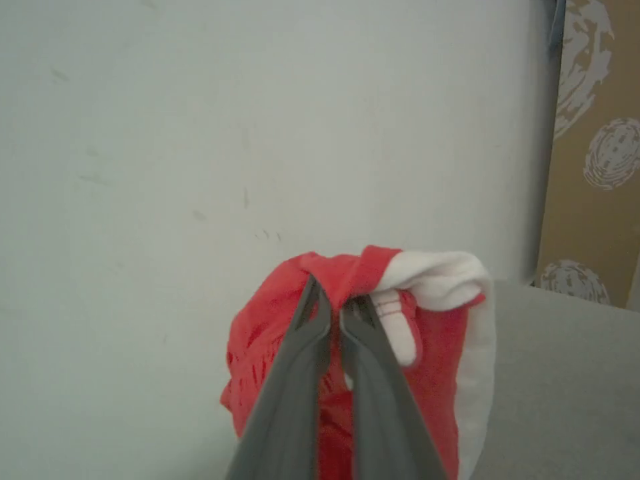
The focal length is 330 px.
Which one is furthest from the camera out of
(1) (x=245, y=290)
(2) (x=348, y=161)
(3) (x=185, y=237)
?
(2) (x=348, y=161)

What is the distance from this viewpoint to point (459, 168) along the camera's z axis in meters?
0.674

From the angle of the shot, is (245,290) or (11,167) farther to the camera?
(245,290)

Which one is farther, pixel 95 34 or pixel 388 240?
pixel 388 240

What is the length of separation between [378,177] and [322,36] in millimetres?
218

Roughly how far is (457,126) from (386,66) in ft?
0.716

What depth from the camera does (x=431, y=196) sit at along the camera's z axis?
2.084ft

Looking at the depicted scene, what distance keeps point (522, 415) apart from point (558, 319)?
0.231 meters

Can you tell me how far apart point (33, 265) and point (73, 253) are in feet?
0.109

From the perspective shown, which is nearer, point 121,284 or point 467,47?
point 121,284

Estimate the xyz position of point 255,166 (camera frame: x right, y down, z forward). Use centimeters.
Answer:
(-8.1, -9.3, 42.7)

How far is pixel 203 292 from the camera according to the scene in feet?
1.371

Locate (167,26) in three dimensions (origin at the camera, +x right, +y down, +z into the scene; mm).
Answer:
(-156, -220, 349)

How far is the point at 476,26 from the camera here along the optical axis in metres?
0.629

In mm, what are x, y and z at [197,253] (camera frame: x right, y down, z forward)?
(-147, 17, 406)

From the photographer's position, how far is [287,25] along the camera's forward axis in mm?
419

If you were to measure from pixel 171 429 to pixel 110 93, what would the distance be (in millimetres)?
402

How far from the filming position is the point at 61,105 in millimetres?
312

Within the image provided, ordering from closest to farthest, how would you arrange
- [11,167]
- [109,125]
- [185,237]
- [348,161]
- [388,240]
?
[11,167]
[109,125]
[185,237]
[348,161]
[388,240]

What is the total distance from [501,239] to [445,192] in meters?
0.318

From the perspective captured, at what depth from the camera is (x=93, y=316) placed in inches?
13.98

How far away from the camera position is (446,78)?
60.3 centimetres

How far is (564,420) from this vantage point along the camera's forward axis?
32.2 centimetres
